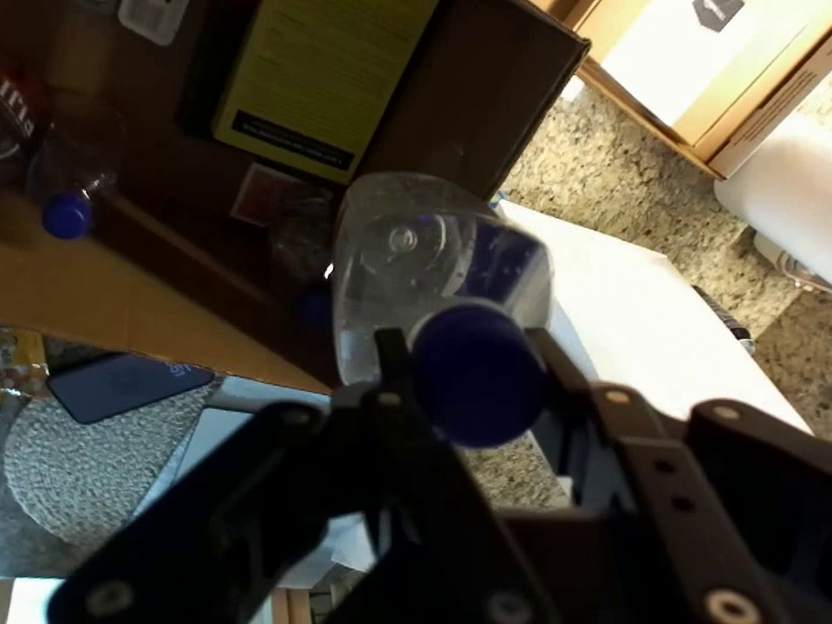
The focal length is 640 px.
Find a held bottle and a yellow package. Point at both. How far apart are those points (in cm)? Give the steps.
Held bottle: pixel (401, 251), depth ~ 19.4 cm
Yellow package: pixel (322, 78), depth ~ 57.0 cm
Offset across the image ~ 19.7 cm
Depth offset = 57.0 - 19.4 = 37.6 cm
Distance = sqrt(offset across the image**2 + depth offset**2) = sqrt(19.7**2 + 37.6**2) = 42.4 cm
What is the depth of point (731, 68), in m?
0.67
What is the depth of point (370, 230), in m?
0.20
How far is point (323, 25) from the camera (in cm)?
54.4
